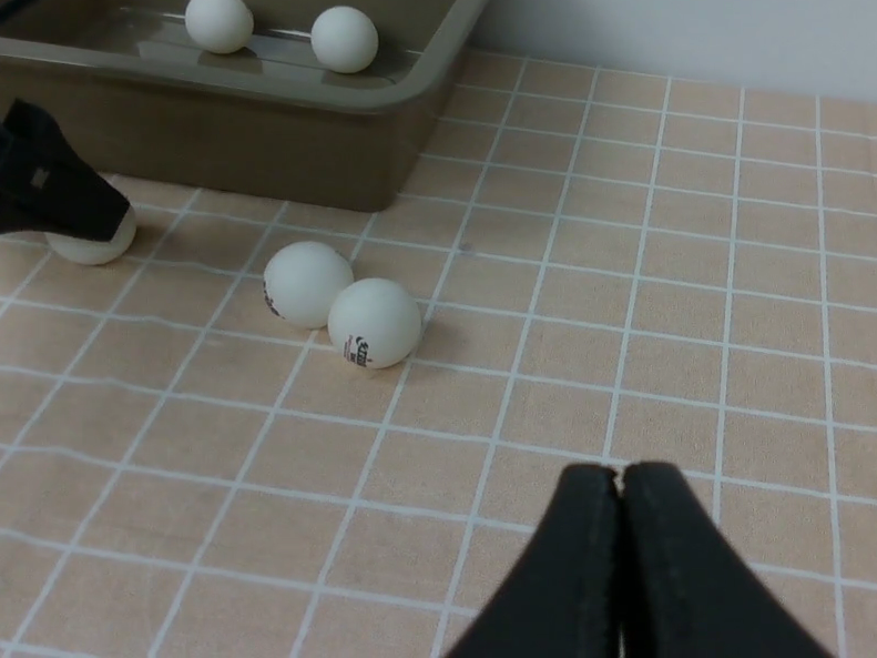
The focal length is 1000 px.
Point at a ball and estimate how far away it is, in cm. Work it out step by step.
Pixel: (375, 317)
Opposite edges: (341, 293), (408, 353)
Span in the image = sqrt((408 - 341)^2 + (353 - 293)^2) = 90 px
Actual span ≈ 3.9 cm
Depth = focal length * actual span / span in the image = 1000 * 3.9 / 90 = 43.3 cm
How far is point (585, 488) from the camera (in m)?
0.106
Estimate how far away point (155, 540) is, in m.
0.389
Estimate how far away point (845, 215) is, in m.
0.558
